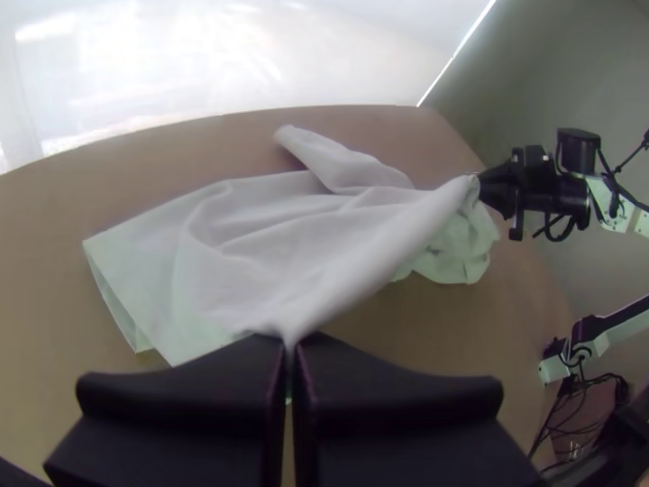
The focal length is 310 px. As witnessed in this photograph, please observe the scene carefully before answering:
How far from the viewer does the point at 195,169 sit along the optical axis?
372mm

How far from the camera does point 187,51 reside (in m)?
0.505

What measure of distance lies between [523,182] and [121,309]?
0.529m

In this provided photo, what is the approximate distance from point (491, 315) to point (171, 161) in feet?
1.809

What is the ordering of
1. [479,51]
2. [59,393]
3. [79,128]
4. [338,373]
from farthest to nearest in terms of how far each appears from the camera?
[479,51] > [79,128] > [59,393] > [338,373]

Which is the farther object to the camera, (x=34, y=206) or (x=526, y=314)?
(x=526, y=314)

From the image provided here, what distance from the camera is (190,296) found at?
28.1 centimetres

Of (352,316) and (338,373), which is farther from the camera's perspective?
(352,316)

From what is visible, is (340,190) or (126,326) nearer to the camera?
(126,326)

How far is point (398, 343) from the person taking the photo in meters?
0.370

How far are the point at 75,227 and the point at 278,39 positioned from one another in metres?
0.588

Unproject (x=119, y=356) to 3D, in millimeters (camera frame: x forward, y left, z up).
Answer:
(232, 191, -108)

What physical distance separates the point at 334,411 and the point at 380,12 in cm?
88.7

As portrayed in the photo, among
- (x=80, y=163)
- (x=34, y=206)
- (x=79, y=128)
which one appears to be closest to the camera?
(x=34, y=206)

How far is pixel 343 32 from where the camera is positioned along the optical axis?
26.13 inches

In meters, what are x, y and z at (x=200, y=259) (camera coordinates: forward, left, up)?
(0.303, 0.127, -0.016)

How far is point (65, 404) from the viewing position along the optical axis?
0.600ft

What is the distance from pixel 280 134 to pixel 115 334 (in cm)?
34.9

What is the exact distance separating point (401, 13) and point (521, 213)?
25.78 inches

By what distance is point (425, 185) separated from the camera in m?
0.564

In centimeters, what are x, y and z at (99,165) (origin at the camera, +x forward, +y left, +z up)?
(31.4, 28.5, 10.4)

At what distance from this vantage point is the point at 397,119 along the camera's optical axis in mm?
661

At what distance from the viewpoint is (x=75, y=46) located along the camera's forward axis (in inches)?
13.05
